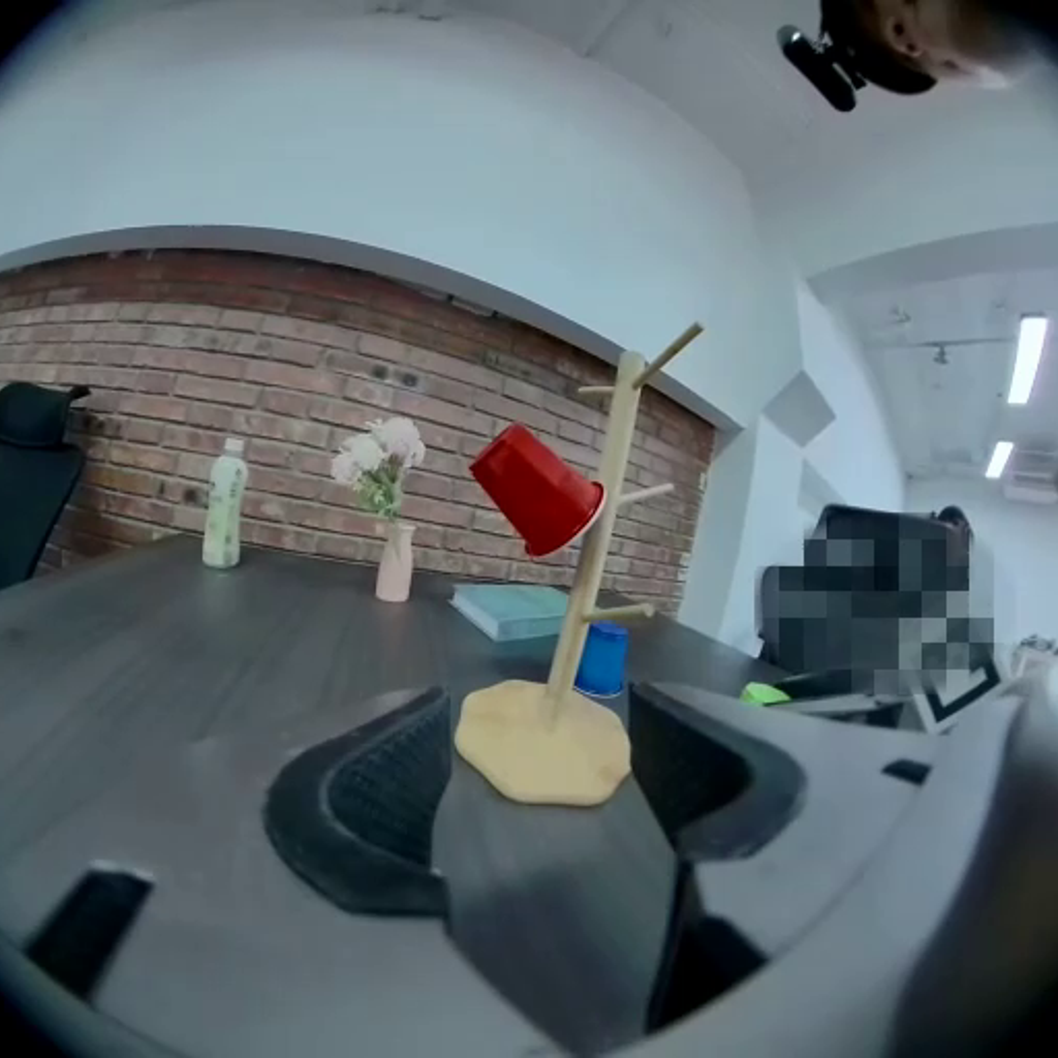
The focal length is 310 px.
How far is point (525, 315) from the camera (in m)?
0.676
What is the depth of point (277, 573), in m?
0.460
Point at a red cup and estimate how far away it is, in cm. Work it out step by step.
Pixel: (544, 496)
Edge pixels: (489, 444), (580, 534)
Apparent span = sqrt((580 - 489)^2 + (534 - 444)^2) = 128 px
Physical span: about 8.0 cm
Depth = focal length * physical span / apparent span = 310 * 8.0 / 128 = 19.4 cm
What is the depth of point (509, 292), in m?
0.598
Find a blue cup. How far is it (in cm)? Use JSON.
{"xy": [600, 678], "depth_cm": 34.2}
